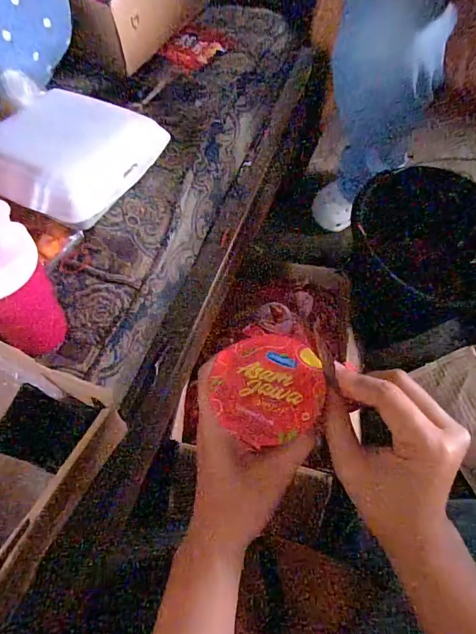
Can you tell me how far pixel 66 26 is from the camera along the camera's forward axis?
0.551 meters

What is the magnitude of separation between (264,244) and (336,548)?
520mm

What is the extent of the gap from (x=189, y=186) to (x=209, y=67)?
0.750 feet

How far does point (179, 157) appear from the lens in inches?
21.14

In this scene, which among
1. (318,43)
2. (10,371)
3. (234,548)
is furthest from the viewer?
(318,43)

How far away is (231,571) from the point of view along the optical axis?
24.8cm

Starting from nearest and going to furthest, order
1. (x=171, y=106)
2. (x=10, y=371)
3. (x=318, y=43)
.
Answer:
1. (x=10, y=371)
2. (x=171, y=106)
3. (x=318, y=43)

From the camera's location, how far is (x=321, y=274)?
2.405ft

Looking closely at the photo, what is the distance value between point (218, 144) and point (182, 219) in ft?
0.439

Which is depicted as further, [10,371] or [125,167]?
[125,167]

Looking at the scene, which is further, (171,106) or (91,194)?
(171,106)

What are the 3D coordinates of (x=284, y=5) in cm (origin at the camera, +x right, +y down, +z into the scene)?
(7.5, -50.4, 67.1)

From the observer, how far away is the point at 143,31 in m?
0.590

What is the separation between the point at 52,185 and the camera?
415 mm

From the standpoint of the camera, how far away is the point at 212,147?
55.7cm

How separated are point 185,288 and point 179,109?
0.257 m

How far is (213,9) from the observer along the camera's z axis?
660mm

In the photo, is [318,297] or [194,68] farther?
[318,297]

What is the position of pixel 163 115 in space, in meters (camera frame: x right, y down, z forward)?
(-0.100, -0.273, 0.562)

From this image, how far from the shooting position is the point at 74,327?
0.442 m

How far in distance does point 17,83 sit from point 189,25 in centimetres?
30.5

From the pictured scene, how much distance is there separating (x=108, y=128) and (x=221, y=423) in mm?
395

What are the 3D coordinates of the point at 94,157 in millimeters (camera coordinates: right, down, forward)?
(-155, -172, 449)
